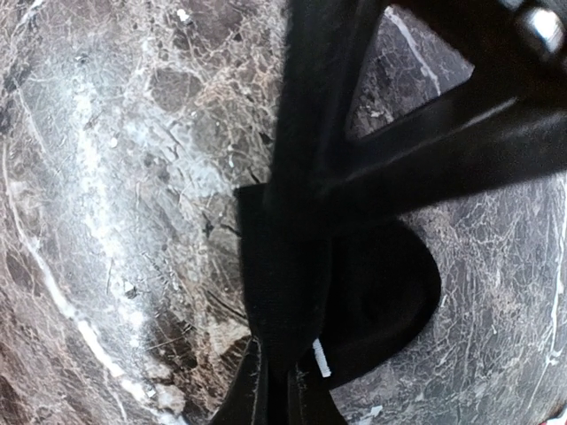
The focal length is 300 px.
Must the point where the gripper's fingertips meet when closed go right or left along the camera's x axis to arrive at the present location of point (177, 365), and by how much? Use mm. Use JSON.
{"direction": "left", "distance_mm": 35}

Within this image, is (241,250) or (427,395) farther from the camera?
(427,395)

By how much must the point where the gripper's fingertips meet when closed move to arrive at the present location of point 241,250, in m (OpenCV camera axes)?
(-0.011, -0.040, 0.004)

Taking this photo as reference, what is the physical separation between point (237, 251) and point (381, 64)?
9.1 cm

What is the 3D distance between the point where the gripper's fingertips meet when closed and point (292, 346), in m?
0.024

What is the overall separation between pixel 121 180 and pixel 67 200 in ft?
0.069

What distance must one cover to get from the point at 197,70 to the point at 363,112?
0.201 ft

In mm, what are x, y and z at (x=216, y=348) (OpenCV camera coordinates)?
(-20, 47, 97)

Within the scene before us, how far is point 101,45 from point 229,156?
0.064 m

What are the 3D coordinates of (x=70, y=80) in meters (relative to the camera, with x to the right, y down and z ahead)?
(-0.072, -0.047, 0.083)

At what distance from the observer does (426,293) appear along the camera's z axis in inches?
4.44

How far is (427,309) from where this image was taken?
0.113 m

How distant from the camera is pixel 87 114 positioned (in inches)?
3.36

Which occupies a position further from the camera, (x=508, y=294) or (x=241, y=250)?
(x=508, y=294)

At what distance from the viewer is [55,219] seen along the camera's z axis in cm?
8.4

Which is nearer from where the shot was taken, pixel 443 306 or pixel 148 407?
pixel 148 407

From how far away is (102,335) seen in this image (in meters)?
0.088

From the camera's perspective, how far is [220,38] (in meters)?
0.094

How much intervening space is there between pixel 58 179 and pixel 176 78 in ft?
0.174

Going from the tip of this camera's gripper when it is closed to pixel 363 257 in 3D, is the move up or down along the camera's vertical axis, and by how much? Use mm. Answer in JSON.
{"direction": "up", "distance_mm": 37}

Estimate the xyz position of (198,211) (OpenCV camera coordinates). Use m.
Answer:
(-0.024, 0.000, 0.094)

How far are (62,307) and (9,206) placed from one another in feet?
0.136

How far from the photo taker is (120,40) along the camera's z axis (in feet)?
0.283

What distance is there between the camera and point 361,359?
0.103 meters

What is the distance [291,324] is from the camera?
79mm
